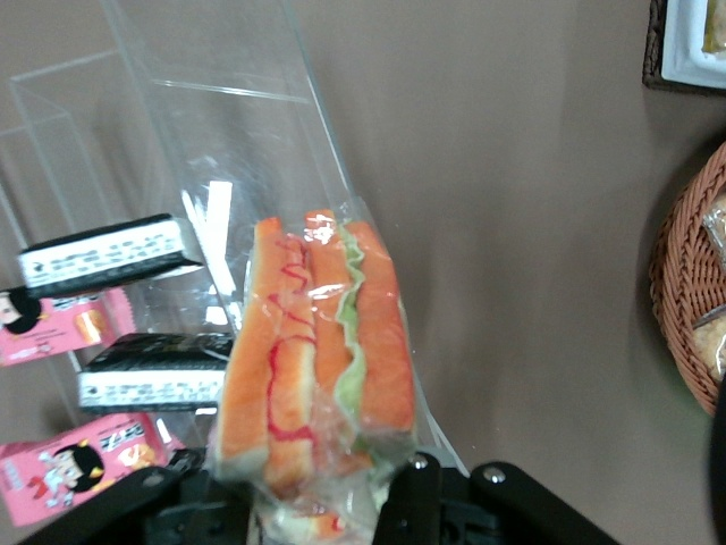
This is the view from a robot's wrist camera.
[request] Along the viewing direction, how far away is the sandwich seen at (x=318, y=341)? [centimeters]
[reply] The camera is 11.4 centimeters from the sandwich seen at (x=318, y=341).
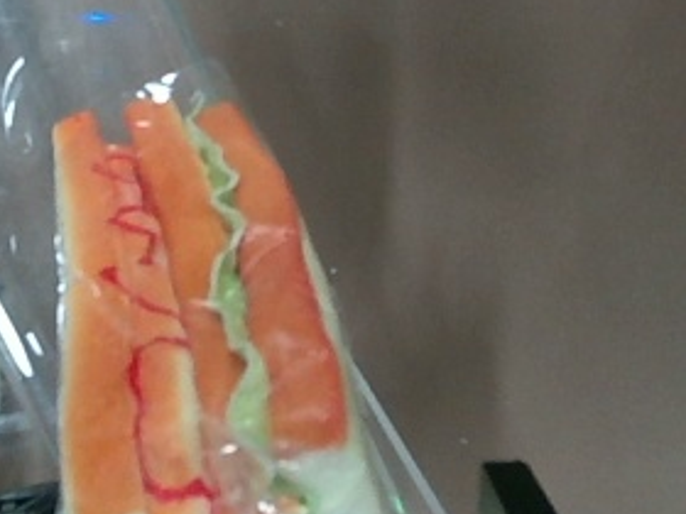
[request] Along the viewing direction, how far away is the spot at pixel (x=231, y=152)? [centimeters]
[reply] The camera is 20.5 centimeters from the spot at pixel (x=231, y=152).
